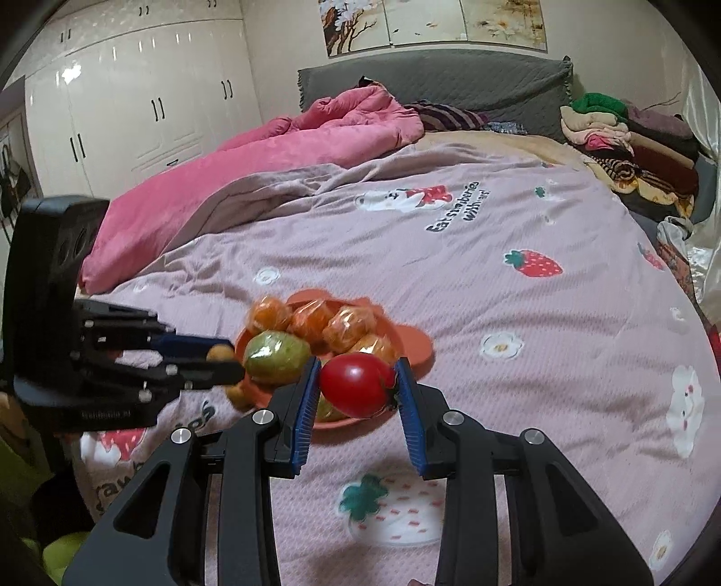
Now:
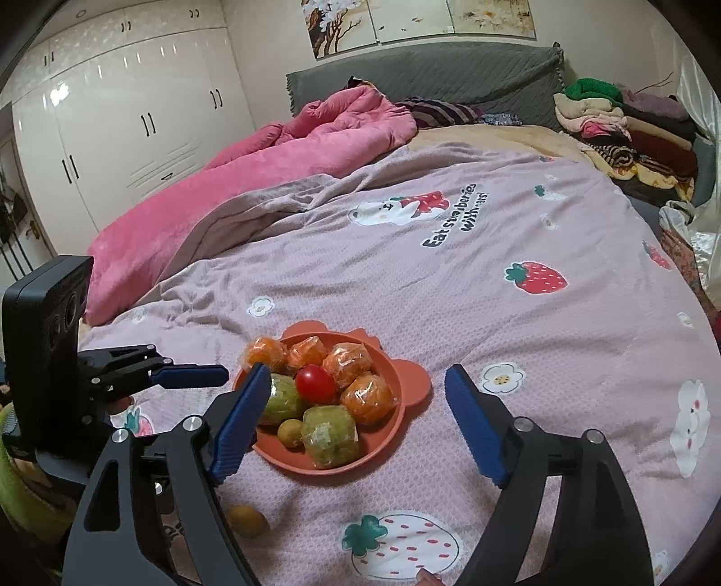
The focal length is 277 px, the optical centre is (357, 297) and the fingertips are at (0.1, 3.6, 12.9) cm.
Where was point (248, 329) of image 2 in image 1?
[253, 295]
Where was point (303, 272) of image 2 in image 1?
[310, 246]
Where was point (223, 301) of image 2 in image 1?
[230, 269]
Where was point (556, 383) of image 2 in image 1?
[553, 353]
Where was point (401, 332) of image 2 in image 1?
[404, 302]
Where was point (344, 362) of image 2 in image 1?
[349, 322]
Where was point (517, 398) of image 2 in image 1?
[516, 364]
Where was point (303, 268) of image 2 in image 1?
[310, 243]
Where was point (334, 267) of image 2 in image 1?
[340, 244]
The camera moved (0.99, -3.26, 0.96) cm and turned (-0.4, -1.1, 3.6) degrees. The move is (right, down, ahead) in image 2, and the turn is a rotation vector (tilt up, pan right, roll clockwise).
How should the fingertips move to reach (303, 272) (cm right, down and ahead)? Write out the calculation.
Same point in image 1: (310, 246)
Lens distortion: small
Without the rotation = (310, 246) rotated by (0.4, 1.1, -3.6) degrees = (312, 247)
Shift in y = 247 - 272 = -25 px
Pixels from centre = 247 - 297 = -50 px
Depth = (focal length * move down - pixels from centre * move ahead) / shift = (277 * (-3.26) - (-50) * 0.96) / (-25) = (-903.02 - (-48)) / (-25) = -855.02 / (-25) = 34.2 cm
Right of the camera = (x - centre x) * depth / focal length = (303 - 357) * 34.2 / 277 = -6.7 cm
Down from the camera = (y - centre y) * depth / focal length = (272 - 297) * 34.2 / 277 = -3.1 cm
Offset = (right, down, depth) - fingertips = (-6.7, -3.1, 34.2) - (0.1, 3.6, 12.9) = (-6.8, -6.7, 21.3) cm
If I closed now, would that point be between the fingertips? no
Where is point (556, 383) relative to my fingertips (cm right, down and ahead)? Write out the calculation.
Same point in image 1: (553, 353)
Lens distortion: too large to triangulate
Depth: about 16.6 cm
Right of the camera: about 15.5 cm
Down from the camera: about 6.7 cm
Offset = (right, down, depth) - fingertips = (15.5, 6.7, 16.6) - (0.1, 3.6, 12.9) = (15.4, 3.1, 3.7) cm
If I closed now, would that point be between the fingertips? no
